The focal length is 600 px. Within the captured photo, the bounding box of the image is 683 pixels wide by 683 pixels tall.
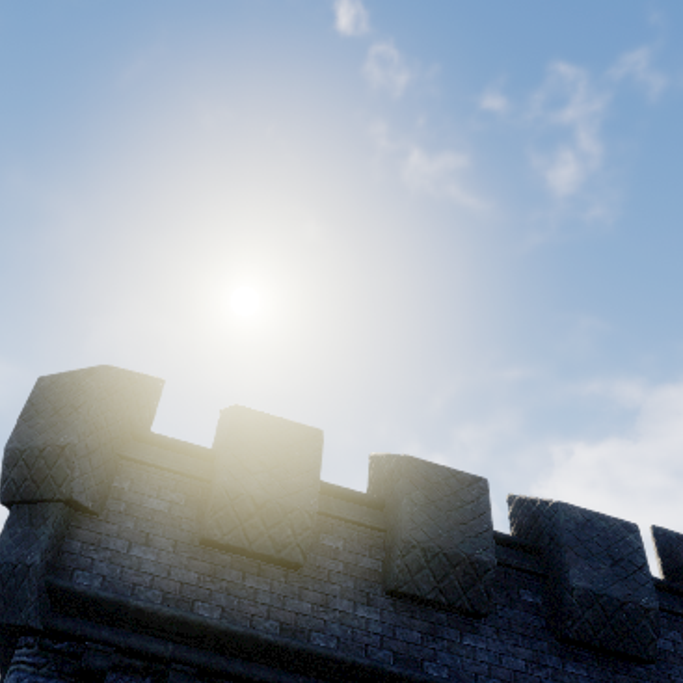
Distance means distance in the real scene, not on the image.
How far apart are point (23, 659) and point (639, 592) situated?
8.16m

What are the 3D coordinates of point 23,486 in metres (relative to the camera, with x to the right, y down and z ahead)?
(-4.07, 1.94, 7.18)

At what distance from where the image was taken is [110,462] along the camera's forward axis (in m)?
7.53

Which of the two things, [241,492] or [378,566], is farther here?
[378,566]

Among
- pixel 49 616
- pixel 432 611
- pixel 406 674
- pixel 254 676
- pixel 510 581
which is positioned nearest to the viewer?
pixel 49 616

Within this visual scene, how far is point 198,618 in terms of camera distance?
710 centimetres

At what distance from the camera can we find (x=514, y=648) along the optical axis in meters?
8.67

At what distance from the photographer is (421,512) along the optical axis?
8564 mm

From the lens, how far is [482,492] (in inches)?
361

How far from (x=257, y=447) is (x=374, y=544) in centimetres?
214

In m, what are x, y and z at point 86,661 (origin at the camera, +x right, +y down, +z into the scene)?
(-2.88, 3.65, 6.55)

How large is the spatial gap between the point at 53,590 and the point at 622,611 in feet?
24.7

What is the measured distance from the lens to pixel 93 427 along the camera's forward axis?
7.33 m

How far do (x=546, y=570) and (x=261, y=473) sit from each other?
447cm

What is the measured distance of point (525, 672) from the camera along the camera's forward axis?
8555mm

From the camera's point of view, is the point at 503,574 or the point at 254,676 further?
the point at 503,574

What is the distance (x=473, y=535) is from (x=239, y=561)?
3224 mm

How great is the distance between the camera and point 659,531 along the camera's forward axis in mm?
11116

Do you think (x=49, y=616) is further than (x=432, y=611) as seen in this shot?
No

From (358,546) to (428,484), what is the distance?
4.31ft

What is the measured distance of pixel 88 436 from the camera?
722 cm

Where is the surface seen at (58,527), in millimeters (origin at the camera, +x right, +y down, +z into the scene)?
(-3418, 2318, 6880)

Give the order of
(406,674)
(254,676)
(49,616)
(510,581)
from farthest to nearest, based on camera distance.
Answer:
(510,581), (406,674), (254,676), (49,616)
